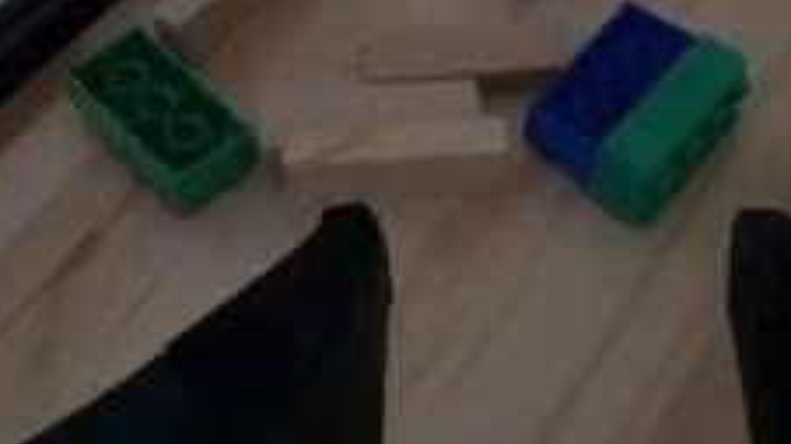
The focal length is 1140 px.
Which side of the teal brick at <677, 124> is the green brick at <148, 103> not on, left or right?
right
If you counted objects on each side of the photo's vertical midline, which side's count, left or right, would leave out the green brick at <148, 103>?
right
Moving the teal brick at <677, 124> away from the photo's centre by pulling: which side is the puller on, left or right?
right
